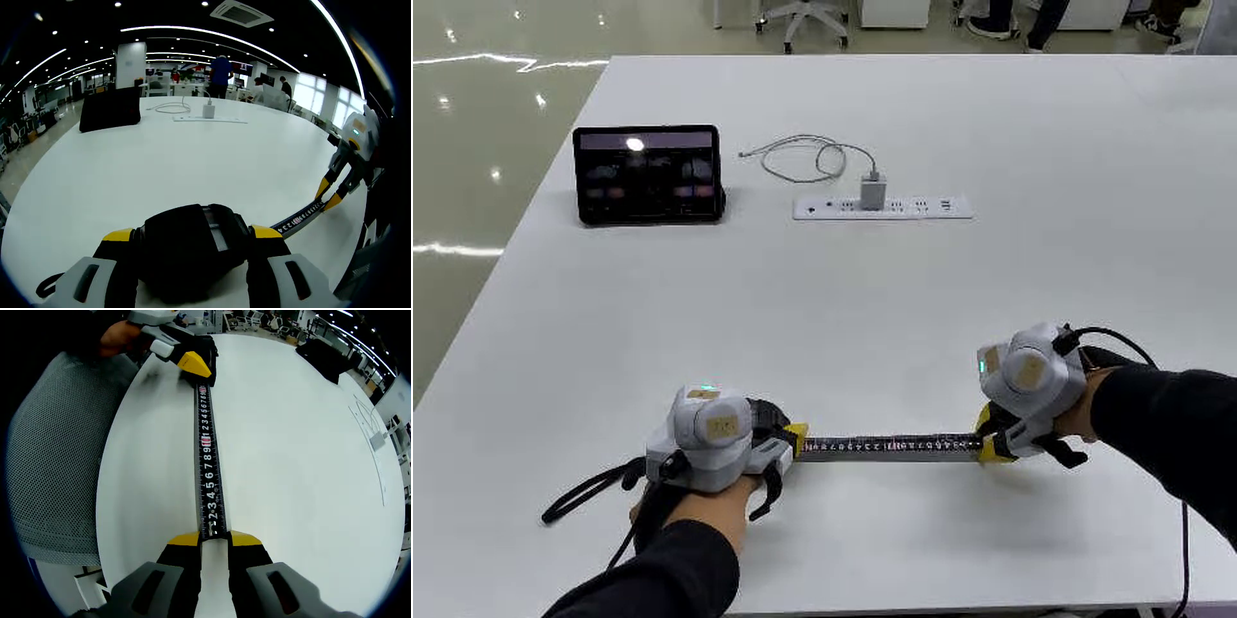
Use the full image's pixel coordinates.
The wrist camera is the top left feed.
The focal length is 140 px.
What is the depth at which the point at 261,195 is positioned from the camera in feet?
0.663

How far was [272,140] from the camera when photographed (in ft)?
1.355

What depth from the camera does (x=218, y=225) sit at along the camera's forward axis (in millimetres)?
70

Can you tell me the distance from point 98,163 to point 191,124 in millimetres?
299

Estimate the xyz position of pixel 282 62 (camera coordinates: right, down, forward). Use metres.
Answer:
(3.417, -4.068, 3.649)

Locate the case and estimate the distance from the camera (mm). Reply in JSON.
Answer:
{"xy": [189, 246], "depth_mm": 56}

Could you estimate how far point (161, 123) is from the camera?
0.413 metres

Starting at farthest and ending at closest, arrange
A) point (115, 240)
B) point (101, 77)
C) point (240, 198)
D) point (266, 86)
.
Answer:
point (101, 77)
point (266, 86)
point (240, 198)
point (115, 240)

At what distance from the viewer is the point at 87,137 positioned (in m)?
0.305

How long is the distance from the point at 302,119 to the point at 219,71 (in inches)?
83.16

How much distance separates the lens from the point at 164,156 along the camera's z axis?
10.40 inches

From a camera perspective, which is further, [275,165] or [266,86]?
[266,86]

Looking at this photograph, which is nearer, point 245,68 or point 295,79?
point 245,68

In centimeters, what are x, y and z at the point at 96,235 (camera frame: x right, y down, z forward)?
(-12.6, 8.9, 11.4)

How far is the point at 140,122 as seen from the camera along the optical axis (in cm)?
41.3

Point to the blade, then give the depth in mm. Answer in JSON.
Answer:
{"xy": [301, 218], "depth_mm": 150}

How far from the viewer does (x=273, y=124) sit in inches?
23.32

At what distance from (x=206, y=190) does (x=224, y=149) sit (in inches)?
5.38

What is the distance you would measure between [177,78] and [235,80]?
166.3 centimetres
